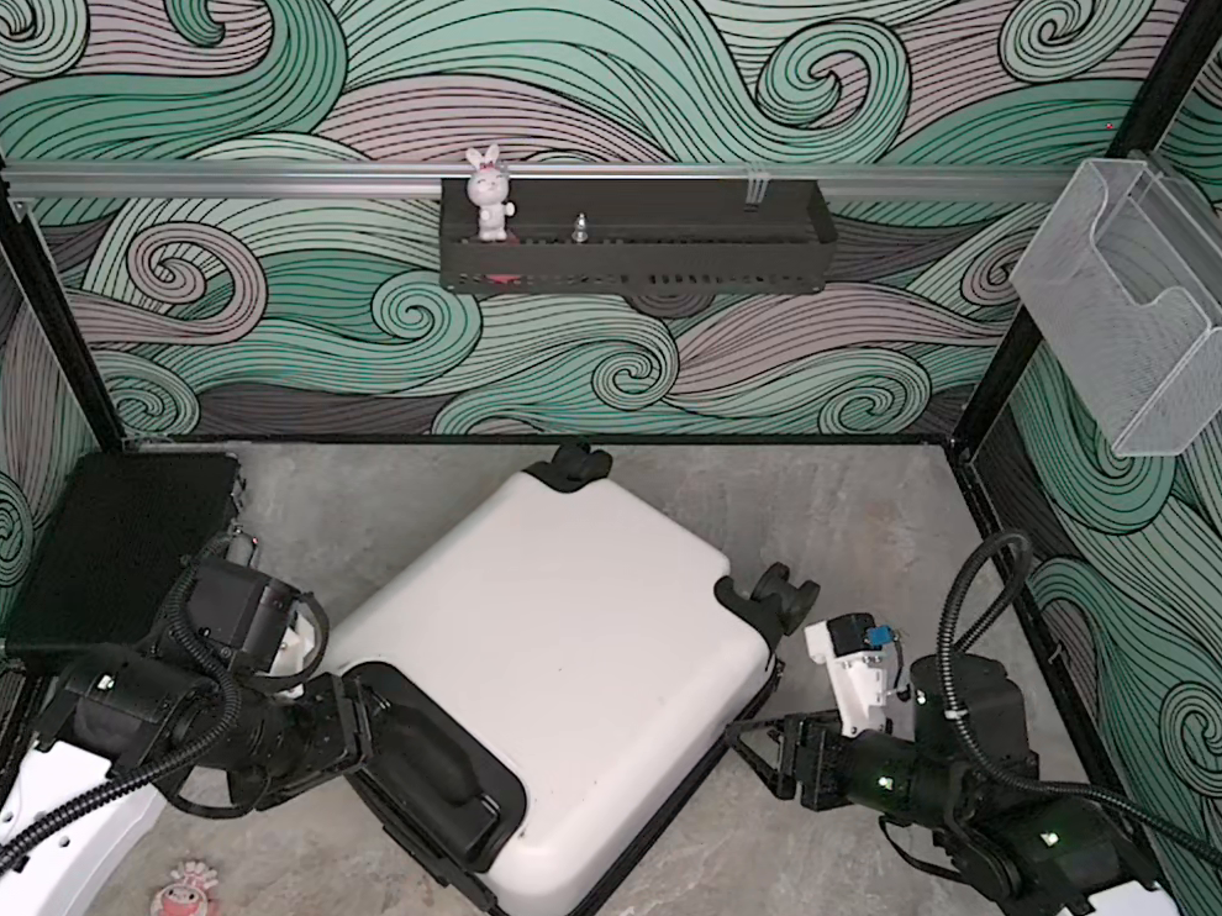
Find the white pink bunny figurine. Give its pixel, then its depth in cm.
(488, 182), 90.1 cm
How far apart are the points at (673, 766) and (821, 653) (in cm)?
14.9
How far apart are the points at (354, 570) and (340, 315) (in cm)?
32.3
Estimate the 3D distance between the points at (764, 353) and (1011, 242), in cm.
30.1
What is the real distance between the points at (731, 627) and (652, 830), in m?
0.19
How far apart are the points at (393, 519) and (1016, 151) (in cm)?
82.1
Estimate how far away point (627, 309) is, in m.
1.13
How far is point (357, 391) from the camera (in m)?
1.23
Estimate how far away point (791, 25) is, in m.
0.87
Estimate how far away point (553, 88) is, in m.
0.91
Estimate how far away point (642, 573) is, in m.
0.83
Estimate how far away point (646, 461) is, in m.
1.22
